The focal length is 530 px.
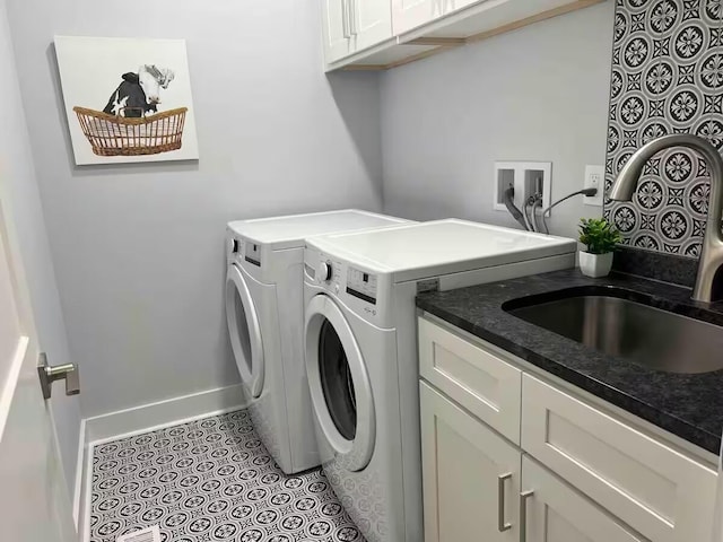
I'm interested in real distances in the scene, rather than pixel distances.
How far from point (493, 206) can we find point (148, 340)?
1635 millimetres

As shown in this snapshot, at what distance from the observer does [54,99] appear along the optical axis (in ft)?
6.90

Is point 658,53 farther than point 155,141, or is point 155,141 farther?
point 155,141

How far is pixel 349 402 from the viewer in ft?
6.02

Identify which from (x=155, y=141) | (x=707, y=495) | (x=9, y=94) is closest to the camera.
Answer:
(x=707, y=495)

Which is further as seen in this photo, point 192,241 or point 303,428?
point 192,241

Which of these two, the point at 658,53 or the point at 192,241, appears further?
the point at 192,241

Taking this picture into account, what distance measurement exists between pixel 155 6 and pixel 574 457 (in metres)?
2.24

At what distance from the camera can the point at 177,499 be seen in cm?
199

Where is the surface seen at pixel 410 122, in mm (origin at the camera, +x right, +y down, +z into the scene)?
(225, -680, 2441)

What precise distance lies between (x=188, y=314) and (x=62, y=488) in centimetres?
153

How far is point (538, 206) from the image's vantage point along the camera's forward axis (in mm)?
1788

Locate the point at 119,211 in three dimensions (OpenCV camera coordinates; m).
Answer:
(-1.04, -0.25, 2.28)

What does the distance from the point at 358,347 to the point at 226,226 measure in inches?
48.6

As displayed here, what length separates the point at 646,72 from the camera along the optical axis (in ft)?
4.47

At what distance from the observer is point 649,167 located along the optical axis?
140 centimetres

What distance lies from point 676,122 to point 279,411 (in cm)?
157

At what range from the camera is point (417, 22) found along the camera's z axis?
1.69 metres

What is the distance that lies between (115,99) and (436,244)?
4.84ft

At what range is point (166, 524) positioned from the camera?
6.11ft

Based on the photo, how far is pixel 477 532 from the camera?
127 cm

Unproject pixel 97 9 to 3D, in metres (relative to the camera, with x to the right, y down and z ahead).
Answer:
(-1.04, -1.03, 2.10)

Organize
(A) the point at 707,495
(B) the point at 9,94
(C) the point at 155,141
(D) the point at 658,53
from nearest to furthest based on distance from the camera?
(A) the point at 707,495
(D) the point at 658,53
(B) the point at 9,94
(C) the point at 155,141
